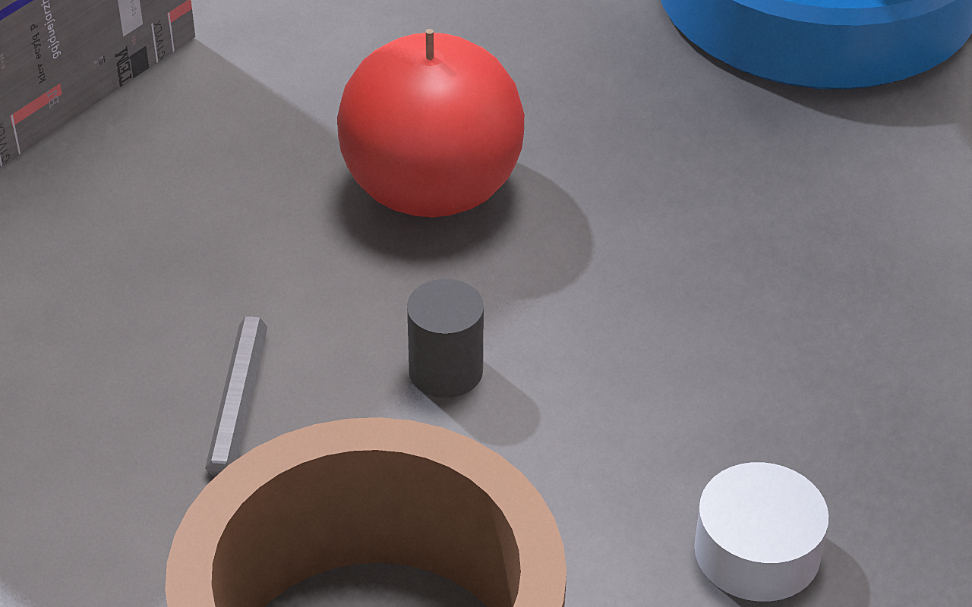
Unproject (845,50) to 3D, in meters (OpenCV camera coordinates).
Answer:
(0.122, -0.086, 0.685)

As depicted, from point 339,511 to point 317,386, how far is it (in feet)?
0.24

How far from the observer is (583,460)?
1.912 ft

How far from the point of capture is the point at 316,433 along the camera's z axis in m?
0.53

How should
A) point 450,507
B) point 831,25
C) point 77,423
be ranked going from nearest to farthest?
point 450,507, point 77,423, point 831,25

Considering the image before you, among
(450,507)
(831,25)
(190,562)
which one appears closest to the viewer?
(190,562)

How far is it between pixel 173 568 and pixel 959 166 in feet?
1.04

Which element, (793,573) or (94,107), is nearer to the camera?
(793,573)

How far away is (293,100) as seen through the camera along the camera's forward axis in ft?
2.28

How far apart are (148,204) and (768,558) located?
0.799 ft

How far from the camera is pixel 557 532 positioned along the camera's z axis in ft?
1.65

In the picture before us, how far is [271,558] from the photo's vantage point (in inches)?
21.08

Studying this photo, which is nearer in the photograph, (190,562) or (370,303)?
(190,562)

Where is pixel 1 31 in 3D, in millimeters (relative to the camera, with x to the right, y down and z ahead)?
(-154, -87, 640)

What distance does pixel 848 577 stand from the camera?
21.81 inches

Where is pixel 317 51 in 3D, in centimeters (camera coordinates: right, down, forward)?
(-6.0, -9.0, 71.5)

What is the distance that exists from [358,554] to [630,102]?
21.7 centimetres

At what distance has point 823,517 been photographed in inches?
21.51

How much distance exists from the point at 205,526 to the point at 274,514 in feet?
0.09

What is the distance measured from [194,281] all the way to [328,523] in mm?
125

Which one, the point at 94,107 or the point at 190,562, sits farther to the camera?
the point at 94,107

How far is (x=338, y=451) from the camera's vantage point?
0.52 metres

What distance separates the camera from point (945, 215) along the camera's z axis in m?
0.66
